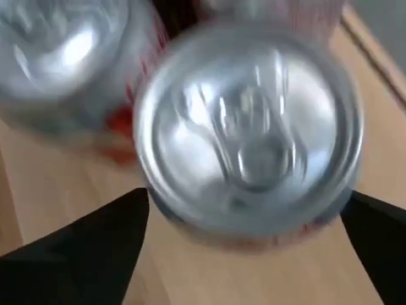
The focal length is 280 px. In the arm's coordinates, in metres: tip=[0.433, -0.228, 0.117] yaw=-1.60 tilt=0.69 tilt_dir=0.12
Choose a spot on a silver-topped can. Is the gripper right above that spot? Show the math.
Silver-topped can: pixel (247, 135)
Going straight down, the gripper lands at: (251, 199)
Error right in the picture ≈ 0.000 m
Error up in the picture ≈ 0.010 m
Picture right, in the arm's axes = (cos(yaw), sin(yaw)) = (cos(-1.60), sin(-1.60)) = (-0.029, -1.000)
Picture up, in the arm's axes = (-sin(yaw), cos(yaw)) = (1.000, -0.029)
Move = error right × picture right + error up × picture up = 0.000 × (-0.029, -1.000) + 0.010 × (1.000, -0.029) = (0.010, 0.000) m
Target = tip + move = (0.433, -0.228) + (0.010, 0.000) = (0.443, -0.228) m
Length of the move = √(0.010² + 0.000²) = 0.010 m
Lined up (within 0.02 m)? 0.010 < 0.02, so yes
